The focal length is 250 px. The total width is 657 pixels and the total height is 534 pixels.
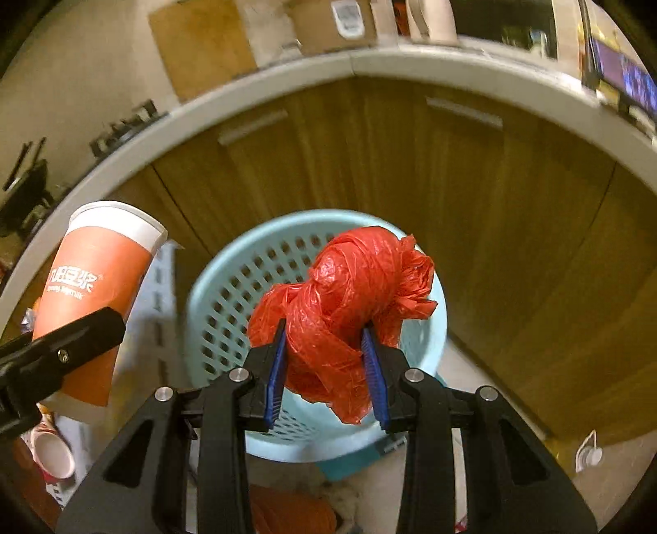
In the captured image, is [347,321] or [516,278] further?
[516,278]

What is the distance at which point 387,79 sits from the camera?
15.04 inches

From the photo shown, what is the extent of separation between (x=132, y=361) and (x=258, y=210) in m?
0.435

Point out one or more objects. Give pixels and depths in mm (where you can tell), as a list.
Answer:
- light blue perforated basket [222, 296]: 299 mm
- small cup [51, 456]
- knotted red plastic bag [349, 312]: 100 mm

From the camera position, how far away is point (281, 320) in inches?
4.39

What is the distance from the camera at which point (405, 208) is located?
0.608 meters

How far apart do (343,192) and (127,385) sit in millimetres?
618

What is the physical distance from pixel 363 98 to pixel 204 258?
511 mm

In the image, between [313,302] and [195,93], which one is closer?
[313,302]

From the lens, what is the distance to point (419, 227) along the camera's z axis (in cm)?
60.2

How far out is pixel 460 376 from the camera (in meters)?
0.671

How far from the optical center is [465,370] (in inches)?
26.75

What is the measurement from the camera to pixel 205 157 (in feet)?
1.308

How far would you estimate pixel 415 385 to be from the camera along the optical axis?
0.234ft

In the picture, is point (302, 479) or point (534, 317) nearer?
point (302, 479)

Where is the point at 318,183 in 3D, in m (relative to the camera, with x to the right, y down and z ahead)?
(-0.021, -0.201, 0.583)

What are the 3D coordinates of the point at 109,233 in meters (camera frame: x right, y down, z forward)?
(-0.117, -0.019, 0.098)

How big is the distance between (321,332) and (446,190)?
465 mm
